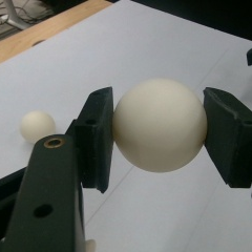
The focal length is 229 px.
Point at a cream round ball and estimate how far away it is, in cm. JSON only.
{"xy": [160, 125], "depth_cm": 9.6}
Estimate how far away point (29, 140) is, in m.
0.265
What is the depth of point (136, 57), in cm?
42.1
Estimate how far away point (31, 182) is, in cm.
6.0
